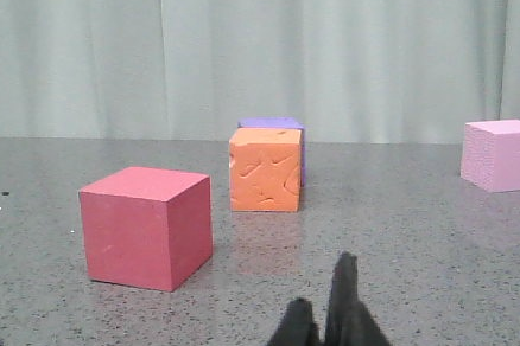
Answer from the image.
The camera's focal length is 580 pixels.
What's the grasp width for the red cube? In mm, please. Roughly is fine. Approximately 82 mm
Depth of the red cube from the viewer? In mm, please. Roughly is fine. Approximately 353 mm
